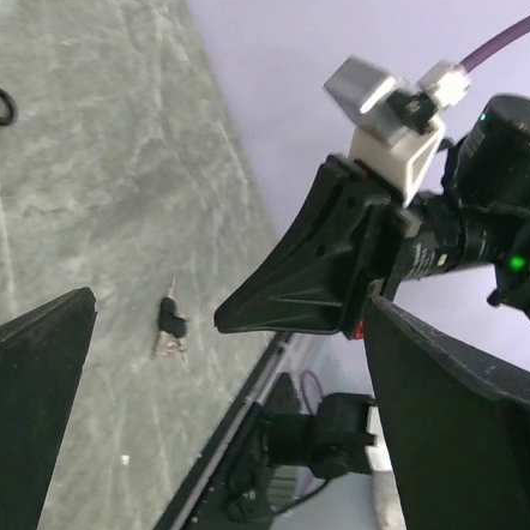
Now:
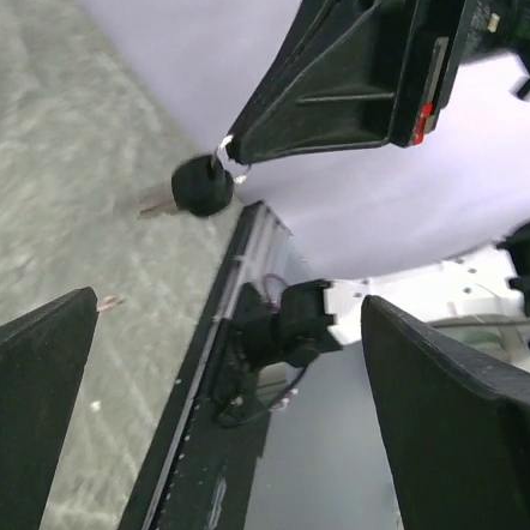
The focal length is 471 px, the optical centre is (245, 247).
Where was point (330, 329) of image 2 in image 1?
[367, 449]
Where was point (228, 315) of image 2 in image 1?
[260, 401]
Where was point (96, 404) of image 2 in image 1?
[125, 458]
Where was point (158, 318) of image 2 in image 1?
[202, 385]
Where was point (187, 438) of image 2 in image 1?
[195, 519]
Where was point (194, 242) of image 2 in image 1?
hidden
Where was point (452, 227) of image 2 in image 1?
hidden
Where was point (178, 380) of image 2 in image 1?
[200, 454]
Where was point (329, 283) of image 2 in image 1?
[376, 403]
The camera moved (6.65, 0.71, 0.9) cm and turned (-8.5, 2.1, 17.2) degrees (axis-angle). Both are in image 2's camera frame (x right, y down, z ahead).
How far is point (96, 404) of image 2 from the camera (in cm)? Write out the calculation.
Match in image 1: (125, 458)
Lens distortion: small
With the camera's turn undone = (125, 458) rotated by (8.5, -2.1, -17.2) degrees = (169, 408)
Parallax in x = 169 - 96 = 73 px
Pixels from centre = 169 - 245 = -76 px
Depth = (focal length · move right - pixels from centre · move ahead) / parallax = (471 · 6.65 - (-76) · 0.9) / 73 = (3132.15 - (-68.4)) / 73 = 3200.55 / 73 = 43.8 cm
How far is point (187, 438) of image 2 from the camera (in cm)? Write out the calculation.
Match in image 1: (195, 519)
Lens distortion: small
With the camera's turn undone = (195, 519) rotated by (8.5, -2.1, -17.2) degrees = (249, 439)
Parallax in x = 249 - 187 = 62 px
Pixels from centre = 249 - 245 = 4 px
Depth = (focal length · move right - pixels from centre · move ahead) / parallax = (471 · 6.65 - 4 · 0.9) / 62 = (3132.15 - 3.6) / 62 = 3128.55 / 62 = 50.5 cm
